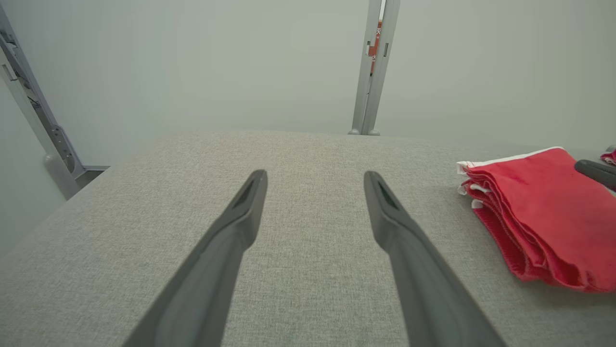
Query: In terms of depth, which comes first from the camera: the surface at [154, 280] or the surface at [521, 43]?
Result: Looks like the surface at [154, 280].
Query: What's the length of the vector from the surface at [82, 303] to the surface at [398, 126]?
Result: Roughly 79.4 cm in a straight line.
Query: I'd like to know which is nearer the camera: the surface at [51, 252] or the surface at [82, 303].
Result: The surface at [82, 303] is nearer.
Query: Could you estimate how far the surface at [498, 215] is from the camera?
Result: It's about 23.3 cm away.
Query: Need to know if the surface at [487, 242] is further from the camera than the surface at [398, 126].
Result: no
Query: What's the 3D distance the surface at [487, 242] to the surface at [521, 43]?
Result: Straight line: 70.9 cm.
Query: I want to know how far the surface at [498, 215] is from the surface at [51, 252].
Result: Close to 44.3 cm.
